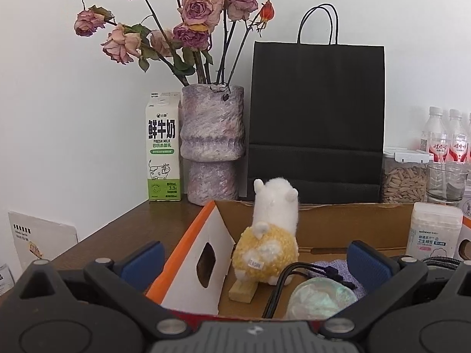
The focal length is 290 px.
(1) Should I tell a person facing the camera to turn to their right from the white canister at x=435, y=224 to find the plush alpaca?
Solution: Yes.
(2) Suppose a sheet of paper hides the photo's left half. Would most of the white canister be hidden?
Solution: No.
